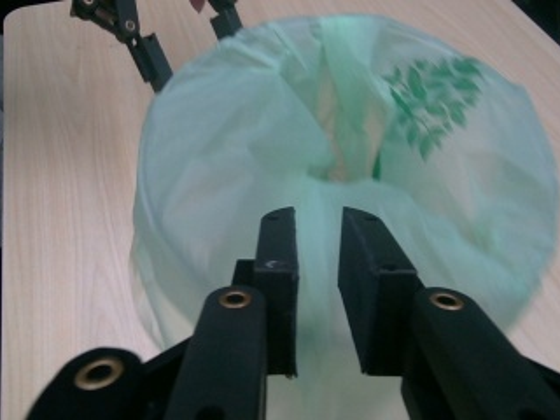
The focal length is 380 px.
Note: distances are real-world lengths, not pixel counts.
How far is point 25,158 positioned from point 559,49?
58.1cm

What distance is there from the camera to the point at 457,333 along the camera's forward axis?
0.06 m

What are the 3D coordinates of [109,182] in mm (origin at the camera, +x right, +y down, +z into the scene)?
(-149, -24, 331)

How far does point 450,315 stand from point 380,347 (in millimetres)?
19

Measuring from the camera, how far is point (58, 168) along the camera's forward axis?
336 millimetres

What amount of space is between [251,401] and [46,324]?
0.925 feet

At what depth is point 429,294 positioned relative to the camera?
71mm

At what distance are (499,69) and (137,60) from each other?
0.39 metres

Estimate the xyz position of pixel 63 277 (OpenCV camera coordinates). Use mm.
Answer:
(-164, 51, 287)

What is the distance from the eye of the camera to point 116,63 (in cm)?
40.6

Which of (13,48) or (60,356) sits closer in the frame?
(60,356)

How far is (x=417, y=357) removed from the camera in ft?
0.23

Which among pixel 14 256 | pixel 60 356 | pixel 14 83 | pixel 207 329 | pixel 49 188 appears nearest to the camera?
pixel 207 329

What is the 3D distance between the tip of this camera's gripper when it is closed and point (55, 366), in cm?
23.8

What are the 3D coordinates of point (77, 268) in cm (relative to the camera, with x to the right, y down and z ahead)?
(-15.5, 4.5, 29.1)

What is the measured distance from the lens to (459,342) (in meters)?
0.06

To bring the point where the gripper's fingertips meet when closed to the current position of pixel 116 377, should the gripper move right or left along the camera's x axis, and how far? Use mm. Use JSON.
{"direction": "left", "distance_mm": 32}

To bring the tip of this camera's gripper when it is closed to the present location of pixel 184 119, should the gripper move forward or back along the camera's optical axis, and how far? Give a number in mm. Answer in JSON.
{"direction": "forward", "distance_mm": 63}

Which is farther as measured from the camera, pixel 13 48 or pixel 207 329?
pixel 13 48

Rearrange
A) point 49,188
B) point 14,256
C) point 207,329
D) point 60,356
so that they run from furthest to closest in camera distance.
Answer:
point 49,188 → point 14,256 → point 60,356 → point 207,329

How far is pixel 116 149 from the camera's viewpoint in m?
0.35

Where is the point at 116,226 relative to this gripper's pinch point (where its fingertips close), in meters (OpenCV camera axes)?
(-0.142, 0.007, 0.198)

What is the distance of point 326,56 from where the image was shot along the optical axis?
0.19 meters

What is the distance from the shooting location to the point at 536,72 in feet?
1.37

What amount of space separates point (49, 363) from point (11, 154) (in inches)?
7.74

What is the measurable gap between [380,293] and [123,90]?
1.266 ft
